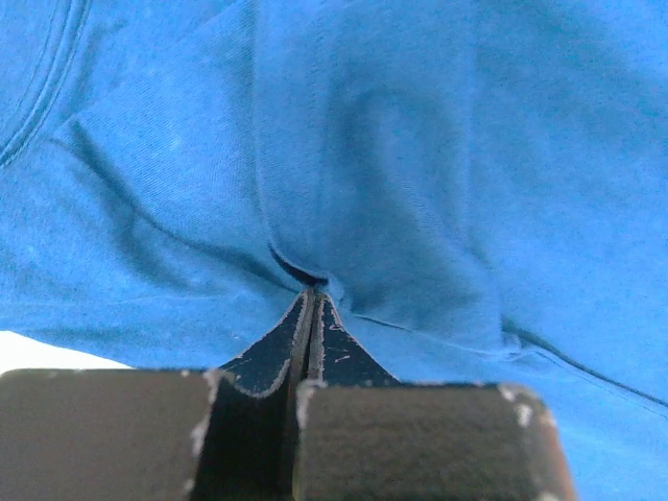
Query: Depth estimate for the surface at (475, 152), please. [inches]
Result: ~6.2 in
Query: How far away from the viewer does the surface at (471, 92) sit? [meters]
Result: ~0.137 m
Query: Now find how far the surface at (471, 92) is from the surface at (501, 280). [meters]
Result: ~0.090 m
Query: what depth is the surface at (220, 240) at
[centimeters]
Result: ~15.4 cm
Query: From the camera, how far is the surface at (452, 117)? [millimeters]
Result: ~140 mm
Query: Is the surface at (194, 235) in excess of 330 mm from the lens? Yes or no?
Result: No
